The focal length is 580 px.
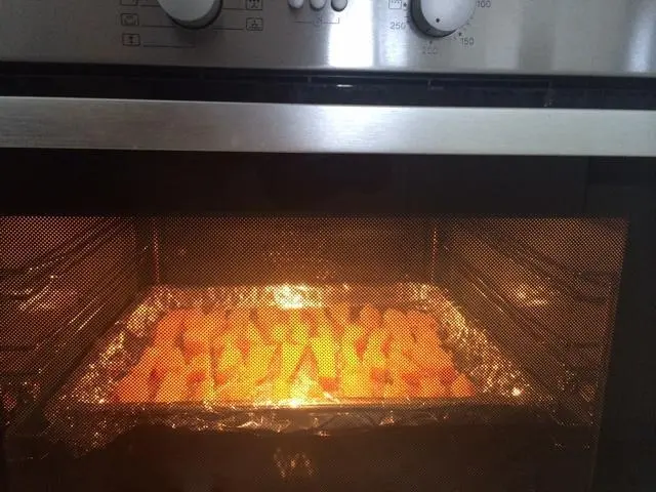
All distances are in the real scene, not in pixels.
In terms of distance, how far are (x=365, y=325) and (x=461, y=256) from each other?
0.13 meters

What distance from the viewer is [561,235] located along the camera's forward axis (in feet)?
1.83

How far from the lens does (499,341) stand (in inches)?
24.9

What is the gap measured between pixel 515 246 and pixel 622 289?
4.6 inches

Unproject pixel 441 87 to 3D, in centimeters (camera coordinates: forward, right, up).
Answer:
(52, 10, 14)

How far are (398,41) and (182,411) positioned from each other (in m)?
0.42

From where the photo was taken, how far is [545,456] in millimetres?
608

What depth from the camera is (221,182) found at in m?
0.49

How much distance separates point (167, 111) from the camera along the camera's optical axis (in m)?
0.46

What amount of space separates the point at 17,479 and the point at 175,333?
0.20 m

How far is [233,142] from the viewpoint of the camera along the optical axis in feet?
1.54

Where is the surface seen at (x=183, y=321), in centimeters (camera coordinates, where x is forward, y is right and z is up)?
(62, -15, -8)

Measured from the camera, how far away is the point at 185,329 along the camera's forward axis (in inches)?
24.7

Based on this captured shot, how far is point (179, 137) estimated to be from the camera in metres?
0.47

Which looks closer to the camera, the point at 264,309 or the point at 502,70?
the point at 502,70

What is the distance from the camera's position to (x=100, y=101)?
0.46 metres

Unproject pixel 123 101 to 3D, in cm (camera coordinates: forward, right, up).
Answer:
(46, -16, 11)

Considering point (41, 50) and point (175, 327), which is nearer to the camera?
point (41, 50)

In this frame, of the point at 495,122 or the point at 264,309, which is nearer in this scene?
the point at 495,122

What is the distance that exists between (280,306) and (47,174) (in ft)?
0.85

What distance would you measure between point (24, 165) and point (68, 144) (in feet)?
0.16
